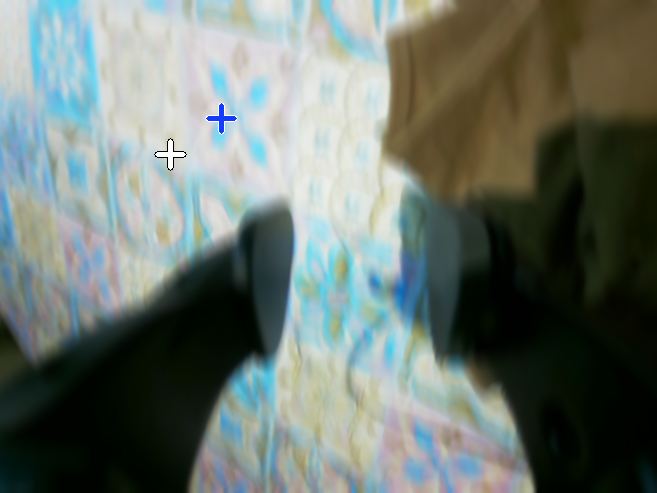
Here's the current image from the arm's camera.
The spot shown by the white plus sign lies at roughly 0.285 metres from the camera.
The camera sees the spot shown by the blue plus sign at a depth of 0.249 metres.
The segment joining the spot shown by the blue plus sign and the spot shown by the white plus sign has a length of 0.060 metres.
